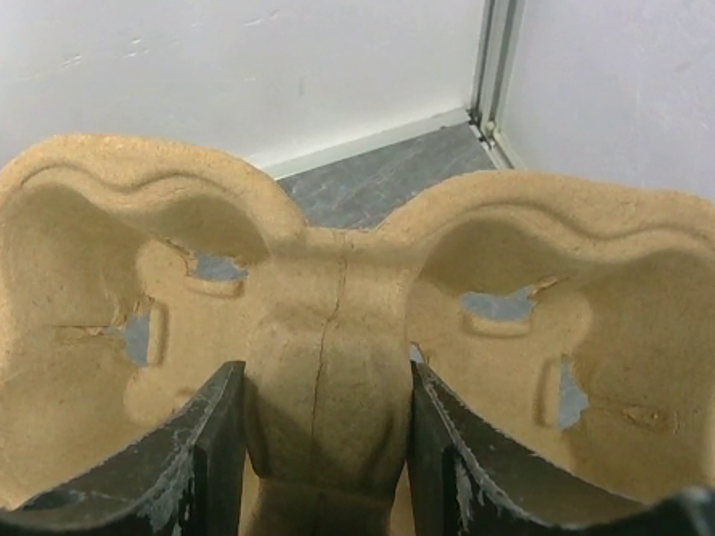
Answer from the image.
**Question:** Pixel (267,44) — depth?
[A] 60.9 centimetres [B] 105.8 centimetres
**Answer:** A

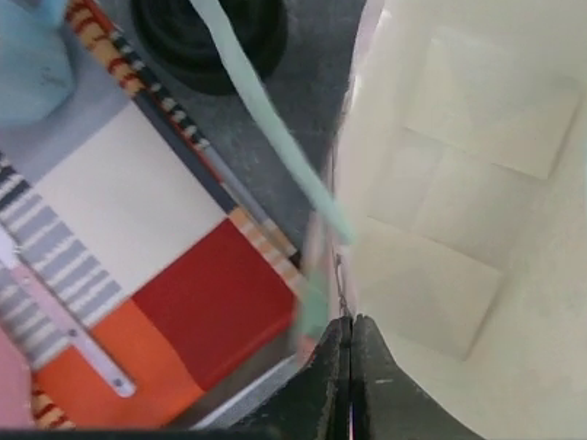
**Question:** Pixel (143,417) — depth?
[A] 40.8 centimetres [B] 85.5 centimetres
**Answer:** A

